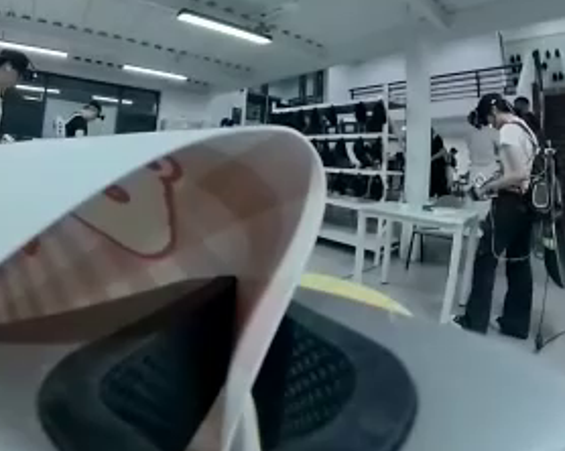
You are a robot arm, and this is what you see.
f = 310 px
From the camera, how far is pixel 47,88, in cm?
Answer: 398.7 centimeters.
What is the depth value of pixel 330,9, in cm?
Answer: 292.1 centimeters.
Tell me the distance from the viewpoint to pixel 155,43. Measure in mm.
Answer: 4054 millimeters.
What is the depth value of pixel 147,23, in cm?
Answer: 329.4 centimeters.
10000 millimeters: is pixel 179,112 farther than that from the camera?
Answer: No.
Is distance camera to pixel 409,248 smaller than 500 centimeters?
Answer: Yes.
